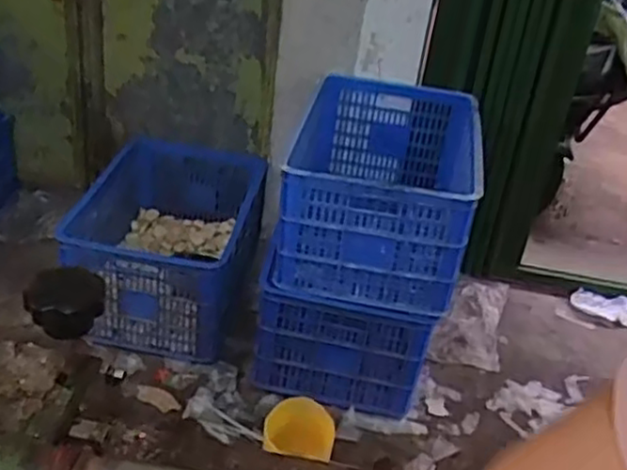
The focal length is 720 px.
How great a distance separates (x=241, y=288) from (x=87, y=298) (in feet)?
4.863

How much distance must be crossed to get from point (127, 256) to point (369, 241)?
0.565m

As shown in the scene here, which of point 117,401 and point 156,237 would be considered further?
point 156,237

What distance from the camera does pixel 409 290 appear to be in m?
1.586

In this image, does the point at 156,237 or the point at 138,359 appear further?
the point at 156,237

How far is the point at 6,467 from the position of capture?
1.150 ft

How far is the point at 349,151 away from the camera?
2048 millimetres

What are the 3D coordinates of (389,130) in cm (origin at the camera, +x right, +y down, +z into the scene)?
(21.2, -29.2, 200.6)

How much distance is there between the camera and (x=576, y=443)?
1.009 feet

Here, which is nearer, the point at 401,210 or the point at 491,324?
the point at 401,210

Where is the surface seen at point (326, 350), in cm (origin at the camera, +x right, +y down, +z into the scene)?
(3.0, 26.7, 166.2)

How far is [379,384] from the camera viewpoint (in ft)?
5.609

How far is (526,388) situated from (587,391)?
0.162 metres

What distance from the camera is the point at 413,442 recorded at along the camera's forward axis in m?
1.676

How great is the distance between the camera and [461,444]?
169.9 centimetres

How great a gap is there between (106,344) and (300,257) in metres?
0.592

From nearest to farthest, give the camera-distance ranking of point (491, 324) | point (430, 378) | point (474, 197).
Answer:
point (474, 197) < point (430, 378) < point (491, 324)

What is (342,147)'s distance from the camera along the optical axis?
6.697ft

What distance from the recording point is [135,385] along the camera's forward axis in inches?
65.52

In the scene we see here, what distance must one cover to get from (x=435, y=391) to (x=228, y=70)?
3.372 ft

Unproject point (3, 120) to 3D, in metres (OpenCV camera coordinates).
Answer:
(-0.942, -0.347, 2.142)

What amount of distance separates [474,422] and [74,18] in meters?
1.506

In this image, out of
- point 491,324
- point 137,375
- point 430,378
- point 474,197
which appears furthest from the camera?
point 491,324
